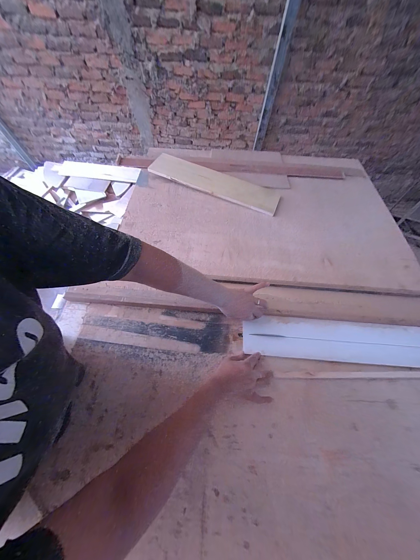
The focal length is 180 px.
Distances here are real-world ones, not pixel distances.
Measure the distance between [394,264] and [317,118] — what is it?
1.78 m

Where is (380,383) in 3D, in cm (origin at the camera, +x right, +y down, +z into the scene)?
(48.4, 29.4, 50.6)

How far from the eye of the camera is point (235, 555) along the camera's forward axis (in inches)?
13.86

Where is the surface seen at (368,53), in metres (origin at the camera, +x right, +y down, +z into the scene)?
(1.210, -1.723, 1.354)

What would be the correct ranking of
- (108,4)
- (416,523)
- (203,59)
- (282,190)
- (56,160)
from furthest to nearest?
(56,160)
(203,59)
(108,4)
(282,190)
(416,523)

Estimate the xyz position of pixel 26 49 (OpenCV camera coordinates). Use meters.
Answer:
(-1.298, -1.628, 1.257)

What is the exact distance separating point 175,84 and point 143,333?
1899 mm

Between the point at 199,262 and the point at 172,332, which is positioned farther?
the point at 199,262

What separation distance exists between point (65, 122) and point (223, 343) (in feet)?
7.98

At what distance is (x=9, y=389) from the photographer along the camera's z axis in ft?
0.73

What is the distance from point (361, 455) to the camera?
438 mm

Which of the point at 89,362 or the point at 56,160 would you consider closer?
the point at 89,362

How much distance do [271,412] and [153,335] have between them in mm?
387

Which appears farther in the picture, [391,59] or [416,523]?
[391,59]

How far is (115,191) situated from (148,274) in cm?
191.0

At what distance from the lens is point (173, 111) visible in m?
1.55

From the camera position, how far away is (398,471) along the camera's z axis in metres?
0.43

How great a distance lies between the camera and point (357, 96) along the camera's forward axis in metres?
1.58

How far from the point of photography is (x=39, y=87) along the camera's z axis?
1.44m

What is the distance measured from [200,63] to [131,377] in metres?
2.02

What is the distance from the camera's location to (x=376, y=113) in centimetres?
167.1

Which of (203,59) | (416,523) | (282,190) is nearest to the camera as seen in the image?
(416,523)

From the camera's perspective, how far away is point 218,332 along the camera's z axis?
1.834 ft
